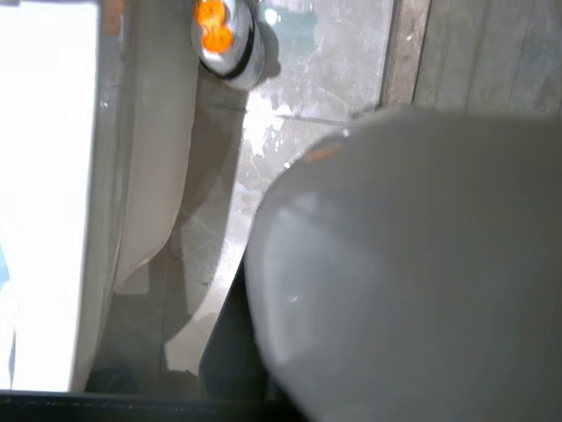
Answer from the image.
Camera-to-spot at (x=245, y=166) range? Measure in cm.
Approx. 66.9 cm
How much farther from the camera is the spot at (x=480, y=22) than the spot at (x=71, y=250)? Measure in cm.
Approx. 30.0 cm
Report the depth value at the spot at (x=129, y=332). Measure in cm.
Approx. 74.2 cm
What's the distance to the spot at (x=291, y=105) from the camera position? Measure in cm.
Approx. 64.7 cm
